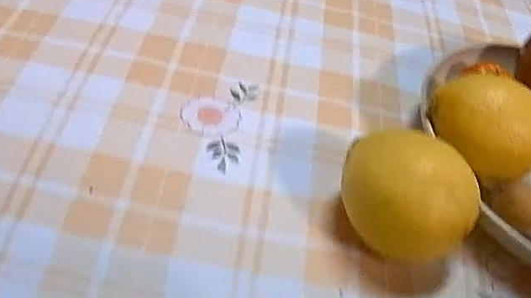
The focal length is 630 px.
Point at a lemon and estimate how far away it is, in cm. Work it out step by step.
Position in the image: (409, 193)
Edge pixels: (341, 196), (479, 196)
Span in the image = 479 − 341 = 138 px
True span ≈ 5.9 cm
Distance = focal length × true span ÷ span in the image = 630 × 5.9 ÷ 138 = 26.9 cm
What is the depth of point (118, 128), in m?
0.297
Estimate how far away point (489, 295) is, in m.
0.284
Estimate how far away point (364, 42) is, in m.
0.403
